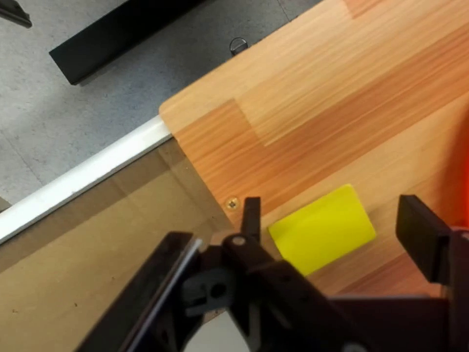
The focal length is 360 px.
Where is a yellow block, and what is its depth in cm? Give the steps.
Location: (322, 230)
Edge pixels: (280, 254), (364, 209)
Size in pixels = √((364 - 280)² + (254 - 209)²) = 95 px
Actual size ≈ 5.0 cm
Depth = focal length × actual size / size in pixels = 360 × 5.0 / 95 = 18.9 cm
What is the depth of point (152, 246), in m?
0.280
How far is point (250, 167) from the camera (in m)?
0.185
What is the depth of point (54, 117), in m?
0.708
